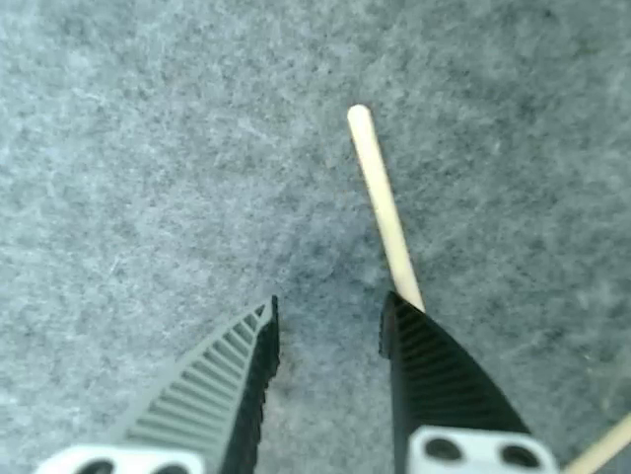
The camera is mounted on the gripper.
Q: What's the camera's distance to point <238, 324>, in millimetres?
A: 110 mm
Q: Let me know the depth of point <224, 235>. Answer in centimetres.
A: 11.9 cm
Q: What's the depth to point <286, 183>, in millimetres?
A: 116 mm
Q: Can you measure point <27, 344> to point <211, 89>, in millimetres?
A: 90 mm
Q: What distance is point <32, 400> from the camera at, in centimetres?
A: 13.3 cm
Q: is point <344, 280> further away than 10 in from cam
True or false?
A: False
